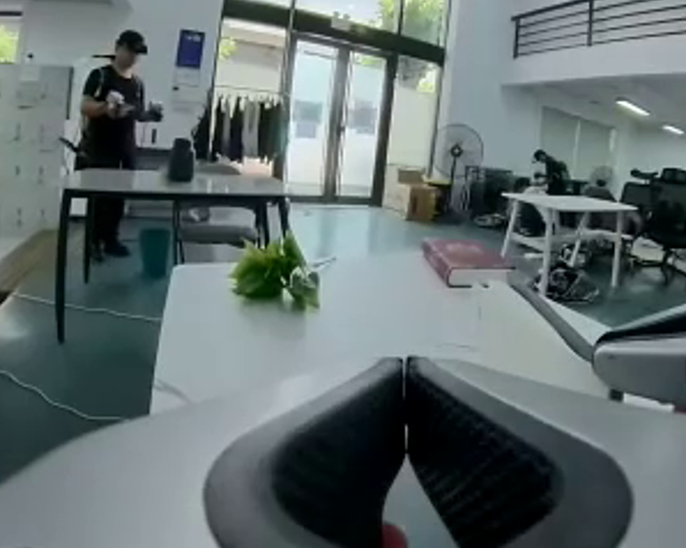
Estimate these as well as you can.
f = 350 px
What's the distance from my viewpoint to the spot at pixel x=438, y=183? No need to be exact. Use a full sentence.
The spot at pixel x=438, y=183 sits 16 feet from the camera.
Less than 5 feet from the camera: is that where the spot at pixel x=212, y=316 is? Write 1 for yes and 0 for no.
1
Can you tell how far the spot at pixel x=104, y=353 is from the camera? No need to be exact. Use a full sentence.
The distance between the lens and the spot at pixel x=104, y=353 is 5 feet.
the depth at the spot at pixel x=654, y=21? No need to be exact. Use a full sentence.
The spot at pixel x=654, y=21 lies at roughly 8 feet from the camera.
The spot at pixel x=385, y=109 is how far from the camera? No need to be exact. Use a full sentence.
The spot at pixel x=385, y=109 lies at roughly 16 feet from the camera.
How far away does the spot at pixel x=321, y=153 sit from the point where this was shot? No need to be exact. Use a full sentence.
The distance from the camera to the spot at pixel x=321, y=153 is 16 feet.
